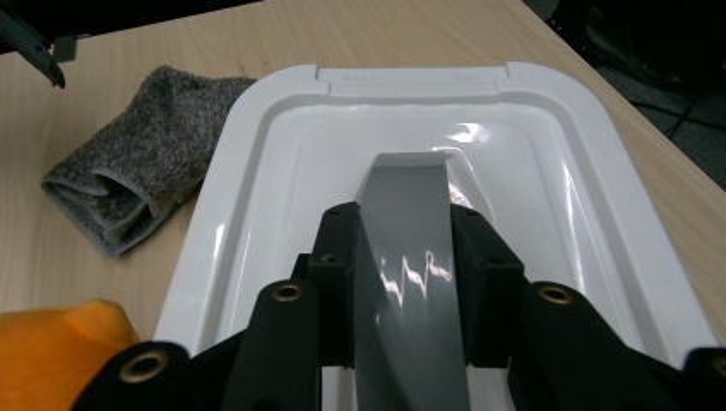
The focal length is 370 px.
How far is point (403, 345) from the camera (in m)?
0.074
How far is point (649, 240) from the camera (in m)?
0.107
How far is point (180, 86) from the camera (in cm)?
34.4
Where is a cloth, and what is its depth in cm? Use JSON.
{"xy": [119, 199], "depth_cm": 28.9}
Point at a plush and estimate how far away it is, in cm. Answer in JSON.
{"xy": [59, 339], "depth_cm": 16.3}
